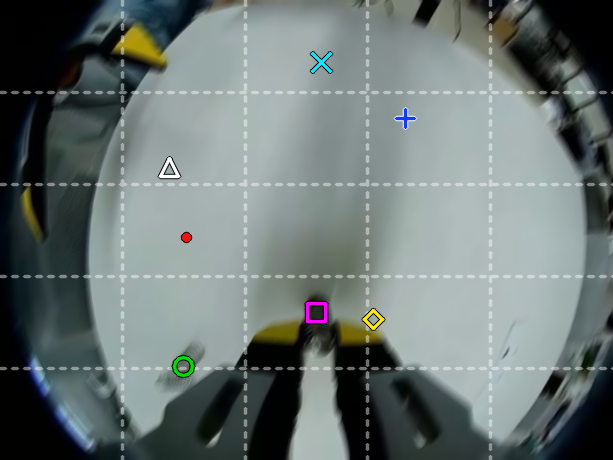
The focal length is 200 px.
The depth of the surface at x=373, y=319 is 0.14 m.
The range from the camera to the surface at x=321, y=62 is 0.15 m.
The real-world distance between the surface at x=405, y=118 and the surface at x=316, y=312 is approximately 0.18 m.
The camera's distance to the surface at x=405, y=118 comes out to 0.15 m.
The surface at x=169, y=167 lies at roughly 0.14 m from the camera.
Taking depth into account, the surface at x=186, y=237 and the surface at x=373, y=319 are 0.16 m apart.
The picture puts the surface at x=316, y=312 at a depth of 0.12 m.
